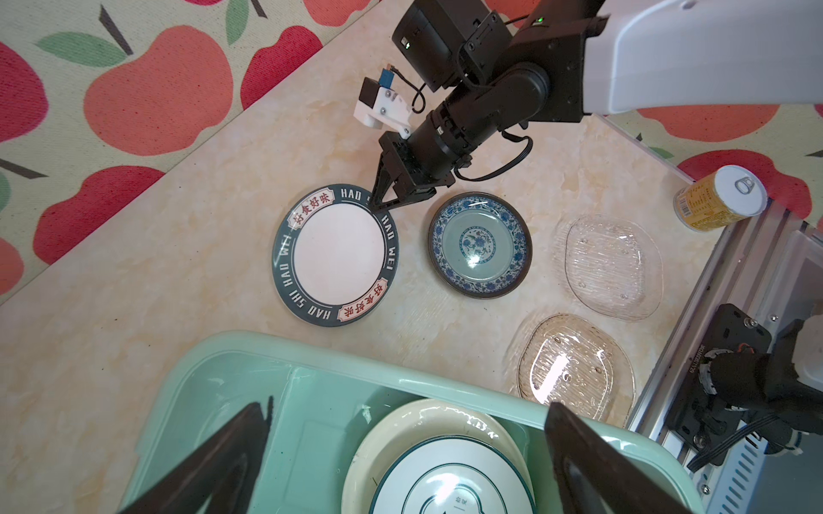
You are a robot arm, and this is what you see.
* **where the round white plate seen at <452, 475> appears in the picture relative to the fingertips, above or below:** below
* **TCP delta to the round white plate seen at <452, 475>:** right: 5 cm, then down: 25 cm, then forward: 11 cm
